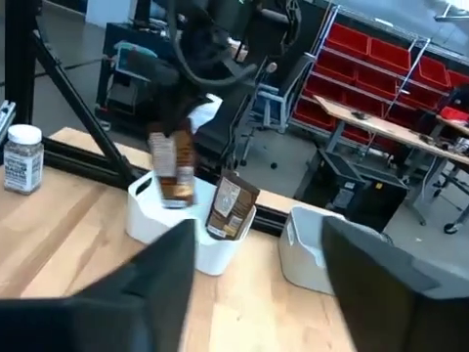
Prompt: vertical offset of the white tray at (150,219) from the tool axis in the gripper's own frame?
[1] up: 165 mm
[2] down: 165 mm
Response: [2]

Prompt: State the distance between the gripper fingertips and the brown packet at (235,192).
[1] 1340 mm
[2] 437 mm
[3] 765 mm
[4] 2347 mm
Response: [2]

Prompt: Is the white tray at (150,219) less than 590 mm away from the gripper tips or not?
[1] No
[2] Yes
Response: [2]

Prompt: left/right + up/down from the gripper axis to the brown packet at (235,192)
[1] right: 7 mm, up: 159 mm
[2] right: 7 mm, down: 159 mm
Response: [2]

